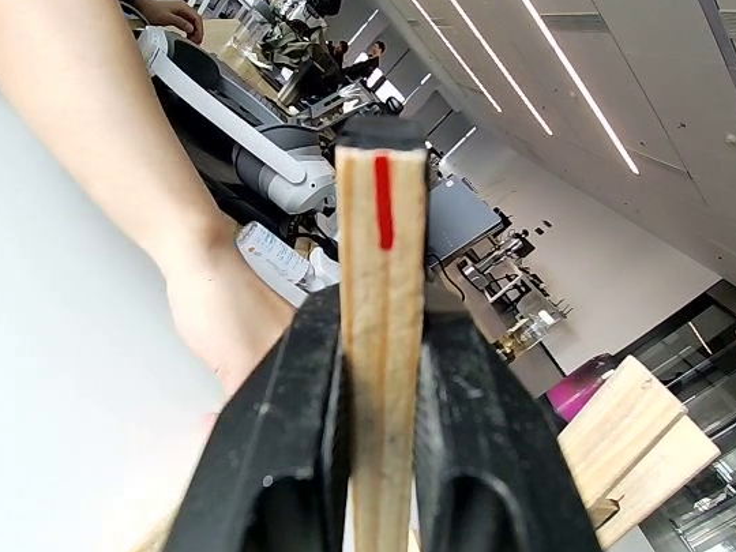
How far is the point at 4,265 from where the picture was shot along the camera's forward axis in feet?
0.831

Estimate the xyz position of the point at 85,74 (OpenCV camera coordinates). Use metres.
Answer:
(-0.164, -0.117, 0.247)

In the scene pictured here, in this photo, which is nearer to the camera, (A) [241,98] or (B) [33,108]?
(B) [33,108]

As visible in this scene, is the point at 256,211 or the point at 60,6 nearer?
the point at 60,6

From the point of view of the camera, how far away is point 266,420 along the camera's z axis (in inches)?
2.18

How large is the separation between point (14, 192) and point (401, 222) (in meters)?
0.346

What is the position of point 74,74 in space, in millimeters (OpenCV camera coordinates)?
(-169, -116, 245)

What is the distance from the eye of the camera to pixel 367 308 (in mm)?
65

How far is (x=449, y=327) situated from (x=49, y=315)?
272 mm

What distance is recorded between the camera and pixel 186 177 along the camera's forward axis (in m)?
0.260

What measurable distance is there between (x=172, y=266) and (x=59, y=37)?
146 mm

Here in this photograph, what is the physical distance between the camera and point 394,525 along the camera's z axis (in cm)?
8.0

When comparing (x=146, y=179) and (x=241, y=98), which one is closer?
(x=146, y=179)

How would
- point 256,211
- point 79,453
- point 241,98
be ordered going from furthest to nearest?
point 241,98 > point 256,211 > point 79,453

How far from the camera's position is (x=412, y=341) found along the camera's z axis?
6.7cm

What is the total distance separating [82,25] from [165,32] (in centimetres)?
32.8

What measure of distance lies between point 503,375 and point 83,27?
311 mm

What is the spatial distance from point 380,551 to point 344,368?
4.4 cm

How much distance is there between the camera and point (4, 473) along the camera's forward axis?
0.601 ft

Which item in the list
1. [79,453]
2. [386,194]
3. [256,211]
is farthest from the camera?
[256,211]

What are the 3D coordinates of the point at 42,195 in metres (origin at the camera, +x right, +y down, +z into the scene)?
(-0.239, -0.059, 0.314)

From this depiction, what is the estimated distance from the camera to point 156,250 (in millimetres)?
255

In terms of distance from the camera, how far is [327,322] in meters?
0.073
